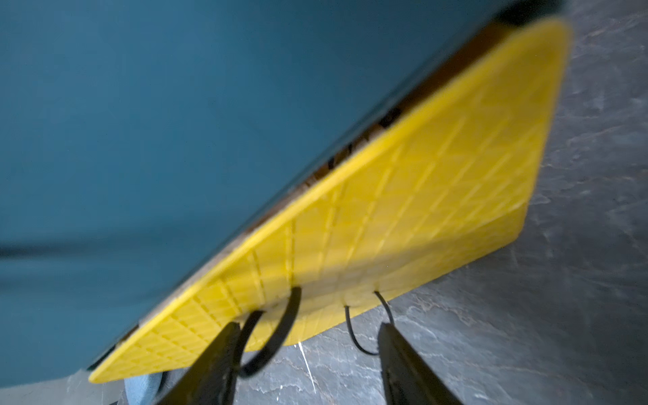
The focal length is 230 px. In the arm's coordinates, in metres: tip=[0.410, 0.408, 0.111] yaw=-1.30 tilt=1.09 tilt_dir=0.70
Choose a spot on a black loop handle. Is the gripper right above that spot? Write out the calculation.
Black loop handle: pixel (361, 349)
Where the gripper would land: (313, 332)
Error right in the image ≈ -0.025 m, ignoring height (the point only appears right of the landing spot because of the viewpoint)
Error up in the image ≈ -0.011 m
Image right, in the arm's axes = (cos(yaw), sin(yaw)) = (cos(-1.30), sin(-1.30)) = (0.267, -0.964)
Image up, in the arm's axes = (-sin(yaw), cos(yaw)) = (0.964, 0.267)
Move = error right · image right + error up · image up = -0.025 · (0.267, -0.964) + (-0.011) · (0.964, 0.267) = (-0.017, 0.021) m
Goal = tip + move = (0.410, 0.408) + (-0.017, 0.021) = (0.393, 0.429) m
Distance to move = √((-0.017)² + 0.021²) = 0.027 m
Lined up (within 0.02 m)? 0.027 ≥ 0.02, so no
